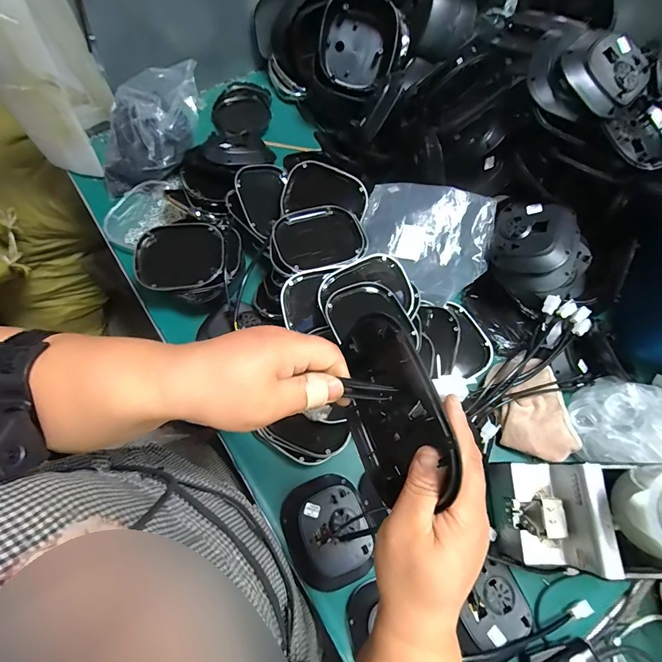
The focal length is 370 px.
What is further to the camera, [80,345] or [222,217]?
[222,217]

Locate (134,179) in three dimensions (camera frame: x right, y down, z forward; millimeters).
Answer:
(-377, -291, 712)

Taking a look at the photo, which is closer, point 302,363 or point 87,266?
point 302,363

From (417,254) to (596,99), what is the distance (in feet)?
1.008

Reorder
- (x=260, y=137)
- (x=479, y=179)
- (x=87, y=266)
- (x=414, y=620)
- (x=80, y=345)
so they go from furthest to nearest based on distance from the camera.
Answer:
(x=87, y=266), (x=260, y=137), (x=479, y=179), (x=80, y=345), (x=414, y=620)

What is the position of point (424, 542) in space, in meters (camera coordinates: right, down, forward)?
(0.056, 0.126, 0.220)

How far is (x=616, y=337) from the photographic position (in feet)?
2.127

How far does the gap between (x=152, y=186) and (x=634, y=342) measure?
0.921 meters

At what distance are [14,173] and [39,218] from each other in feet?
0.386

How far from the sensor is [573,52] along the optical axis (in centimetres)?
48.9

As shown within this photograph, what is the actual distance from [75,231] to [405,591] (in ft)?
3.934

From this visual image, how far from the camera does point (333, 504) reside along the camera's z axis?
529mm

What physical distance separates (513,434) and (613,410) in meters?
0.161

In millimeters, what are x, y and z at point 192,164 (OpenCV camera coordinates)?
(-275, -331, 736)

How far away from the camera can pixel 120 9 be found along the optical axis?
2.107 ft

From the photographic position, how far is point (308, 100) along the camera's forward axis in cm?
82.0

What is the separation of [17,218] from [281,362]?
3.714 ft

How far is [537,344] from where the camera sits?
1.857 ft

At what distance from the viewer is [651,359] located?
2.036 ft

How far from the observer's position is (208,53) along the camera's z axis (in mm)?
781

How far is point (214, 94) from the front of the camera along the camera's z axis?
847 millimetres

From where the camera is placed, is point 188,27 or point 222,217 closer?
point 222,217

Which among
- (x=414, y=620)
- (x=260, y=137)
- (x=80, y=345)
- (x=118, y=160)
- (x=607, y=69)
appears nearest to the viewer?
(x=414, y=620)
